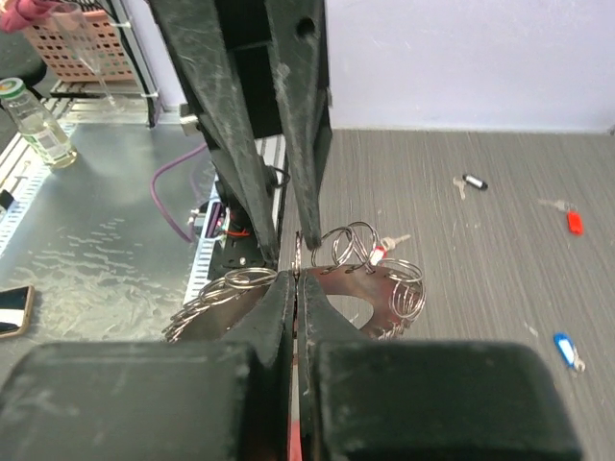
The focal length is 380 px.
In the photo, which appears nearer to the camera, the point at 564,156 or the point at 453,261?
the point at 453,261

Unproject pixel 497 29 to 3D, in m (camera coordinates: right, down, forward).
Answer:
(0.349, -0.368, 0.667)

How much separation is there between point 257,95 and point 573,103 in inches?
33.92

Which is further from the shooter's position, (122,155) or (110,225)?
(122,155)

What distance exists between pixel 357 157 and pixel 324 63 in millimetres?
612

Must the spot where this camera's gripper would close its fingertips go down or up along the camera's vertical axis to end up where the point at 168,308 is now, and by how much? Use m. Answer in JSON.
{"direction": "down", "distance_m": 0.094}

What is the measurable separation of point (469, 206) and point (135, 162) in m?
0.64

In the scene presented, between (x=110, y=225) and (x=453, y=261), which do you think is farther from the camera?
(x=110, y=225)

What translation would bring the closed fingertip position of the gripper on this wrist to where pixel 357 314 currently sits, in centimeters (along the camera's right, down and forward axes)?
(8.4, 10.0, 40.7)

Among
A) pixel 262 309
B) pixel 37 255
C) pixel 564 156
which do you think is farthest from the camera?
pixel 564 156

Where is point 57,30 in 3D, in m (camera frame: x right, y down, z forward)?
(-0.512, -0.427, 0.779)

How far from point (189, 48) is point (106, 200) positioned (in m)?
0.65

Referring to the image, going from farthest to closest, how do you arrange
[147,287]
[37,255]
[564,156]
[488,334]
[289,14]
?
[564,156]
[37,255]
[147,287]
[488,334]
[289,14]

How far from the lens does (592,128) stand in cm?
81.8

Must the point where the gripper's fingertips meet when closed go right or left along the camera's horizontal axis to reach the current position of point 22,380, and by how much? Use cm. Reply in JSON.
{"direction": "left", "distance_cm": 2.2}

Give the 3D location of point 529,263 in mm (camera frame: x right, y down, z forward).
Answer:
(363, 46, 597)

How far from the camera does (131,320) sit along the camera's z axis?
1.832 ft

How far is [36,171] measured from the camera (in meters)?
0.74

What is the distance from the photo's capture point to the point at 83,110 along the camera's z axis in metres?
0.85

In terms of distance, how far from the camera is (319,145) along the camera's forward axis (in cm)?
15.2

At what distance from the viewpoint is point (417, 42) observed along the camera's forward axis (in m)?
0.70

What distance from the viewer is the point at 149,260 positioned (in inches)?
24.29

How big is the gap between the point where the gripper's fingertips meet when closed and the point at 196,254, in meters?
0.50

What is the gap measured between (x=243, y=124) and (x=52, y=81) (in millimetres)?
1057

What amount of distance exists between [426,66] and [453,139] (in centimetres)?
15.3

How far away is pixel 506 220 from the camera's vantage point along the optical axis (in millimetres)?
646

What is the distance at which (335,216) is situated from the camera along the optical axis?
2.171 ft
